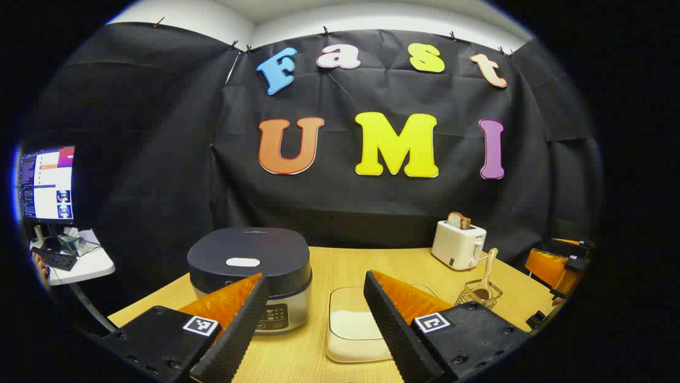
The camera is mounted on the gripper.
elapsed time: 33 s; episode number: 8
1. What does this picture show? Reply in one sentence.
A fisheye view past two black-and-orange gripper jaws shows a wooden table with a dark rice cooker, a clear container, a white toaster and a small basket, in front of a black curtain with colourful letters.
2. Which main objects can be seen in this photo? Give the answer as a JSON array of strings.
["rice cooker", "toaster", "bread", "clear container", "basket", "spoon", "table", "black curtain", "colourful letters", "monitor", "gripper jaws"]
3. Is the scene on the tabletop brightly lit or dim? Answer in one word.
Bright
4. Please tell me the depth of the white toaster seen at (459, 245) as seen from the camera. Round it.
50 centimeters
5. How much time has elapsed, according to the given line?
The elapsed time is 33 s.
